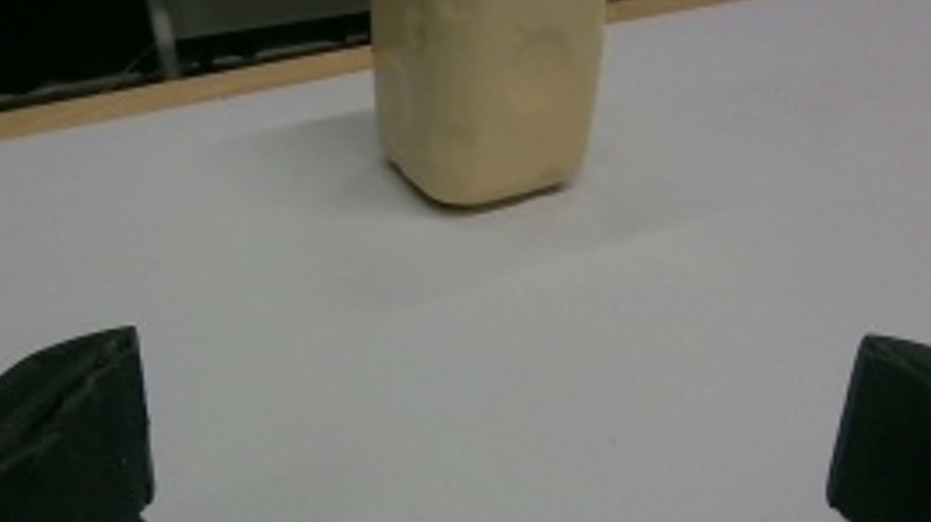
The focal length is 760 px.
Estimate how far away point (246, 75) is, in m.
0.527
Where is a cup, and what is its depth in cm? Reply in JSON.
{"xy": [491, 61], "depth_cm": 29.7}
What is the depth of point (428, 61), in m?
0.303
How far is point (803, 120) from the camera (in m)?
0.423
